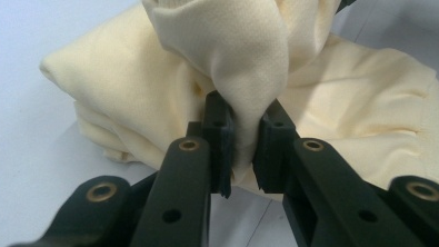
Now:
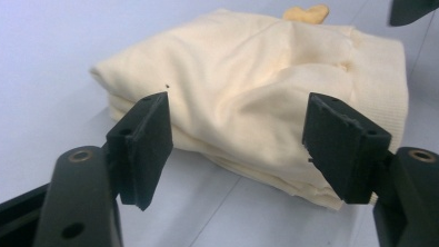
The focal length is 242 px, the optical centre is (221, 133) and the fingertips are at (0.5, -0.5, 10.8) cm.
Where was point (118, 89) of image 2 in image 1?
[80, 96]
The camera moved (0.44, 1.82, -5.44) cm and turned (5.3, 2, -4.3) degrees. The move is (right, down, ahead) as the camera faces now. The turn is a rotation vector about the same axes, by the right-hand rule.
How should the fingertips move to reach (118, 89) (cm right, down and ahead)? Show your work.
In image 1: (80, 96)
Lens distortion: small
Corrected for the turn = (80, 96) rotated by (-5.3, -2, 4.3) degrees = (73, 107)
Parallax in x = 73 - 118 = -45 px
Pixels from centre = 73 - 221 = -148 px
Depth = (focal length * move right - pixels from centre * move ahead) / parallax = (242 * 0.44 - (-148) * (-5.44)) / (-45) = (106.48 - 805.12) / (-45) = -698.64 / (-45) = 15.5 cm
Right of the camera = (x - centre x) * depth / focal length = (118 - 221) * 15.5 / 242 = -6.6 cm
Down from the camera = (y - centre y) * depth / focal length = (89 - 133) * 15.5 / 242 = -2.8 cm
From the fingertips = (right, down, depth) - fingertips = (-6.6, -2.8, 15.5) - (0.5, -0.5, 10.8) = (-7.1, -2.3, 4.7) cm
Is that point where the fingertips would close? no
